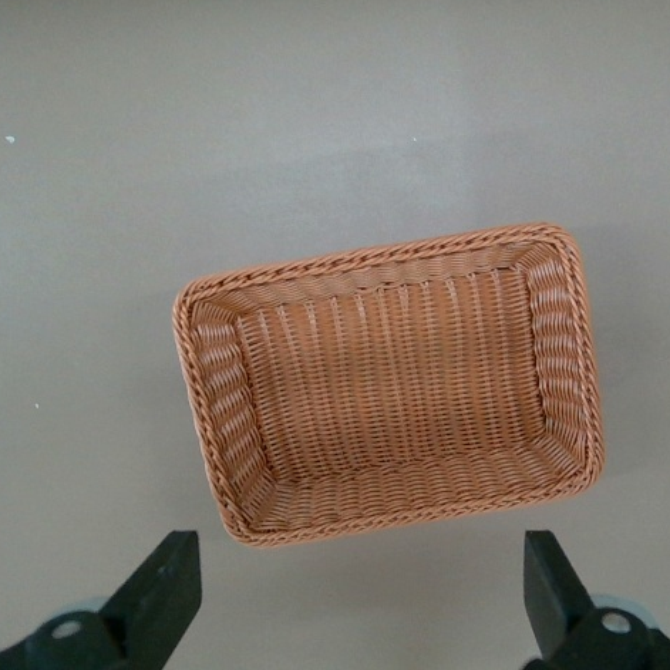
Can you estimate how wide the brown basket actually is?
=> 22.7 cm
